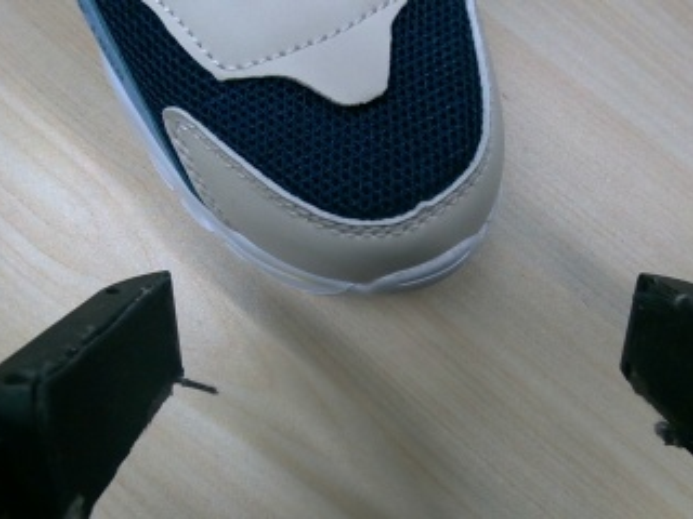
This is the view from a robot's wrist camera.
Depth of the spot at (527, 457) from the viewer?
13.1 centimetres
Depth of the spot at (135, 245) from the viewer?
14.0 centimetres
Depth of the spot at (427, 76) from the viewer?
9.3 centimetres
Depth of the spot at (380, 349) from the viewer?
13.5 centimetres
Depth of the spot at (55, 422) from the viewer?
5.9 centimetres
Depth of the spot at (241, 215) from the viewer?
10.3 centimetres
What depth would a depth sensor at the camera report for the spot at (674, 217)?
13.8 centimetres
